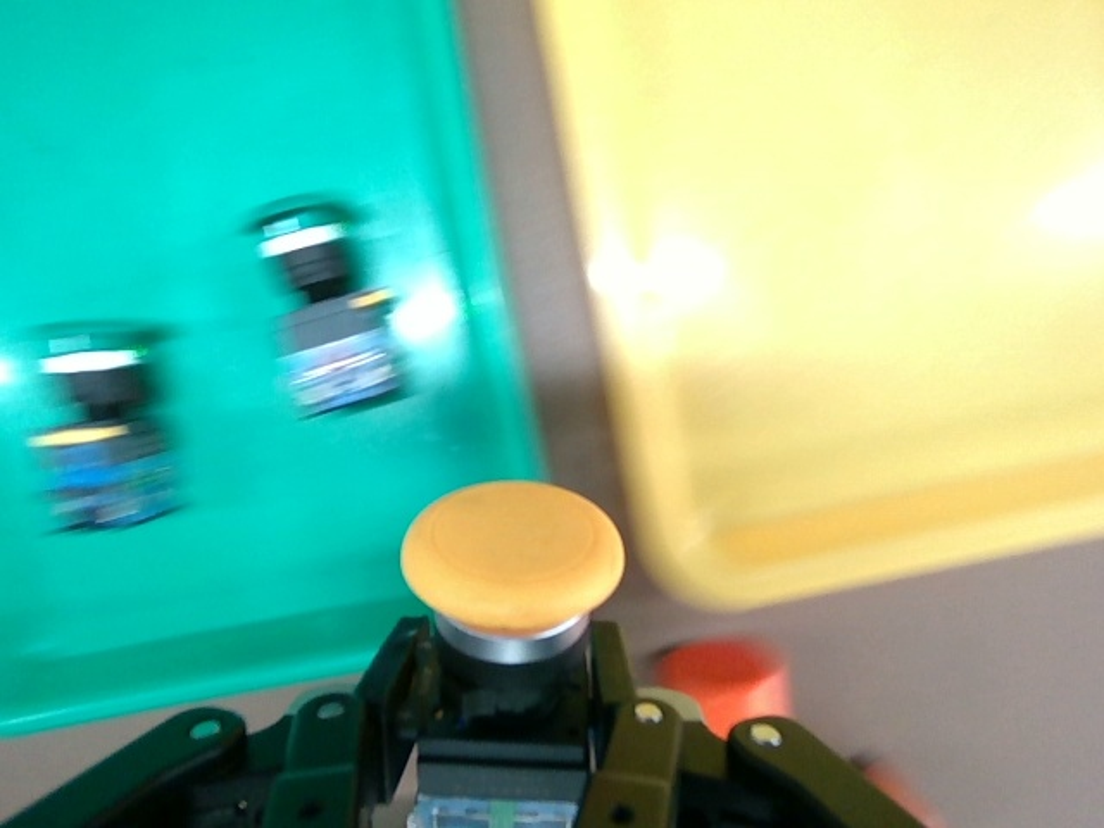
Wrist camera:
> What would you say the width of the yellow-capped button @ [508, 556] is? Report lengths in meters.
0.042 m
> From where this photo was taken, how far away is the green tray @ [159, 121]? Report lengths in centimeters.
26.1 cm
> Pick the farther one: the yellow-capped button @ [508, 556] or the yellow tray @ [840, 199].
the yellow tray
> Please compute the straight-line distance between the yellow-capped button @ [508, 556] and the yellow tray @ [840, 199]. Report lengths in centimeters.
22.4 cm
